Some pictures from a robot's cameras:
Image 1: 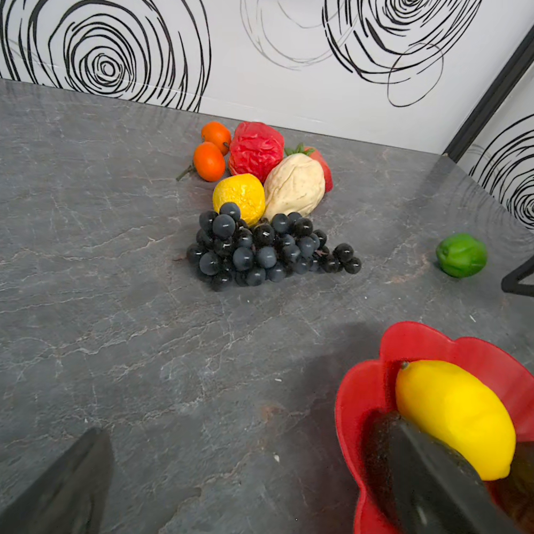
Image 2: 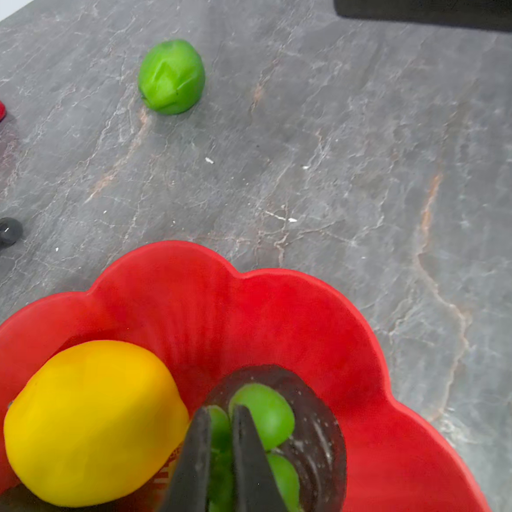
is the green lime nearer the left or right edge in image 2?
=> left
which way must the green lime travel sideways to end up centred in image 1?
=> left
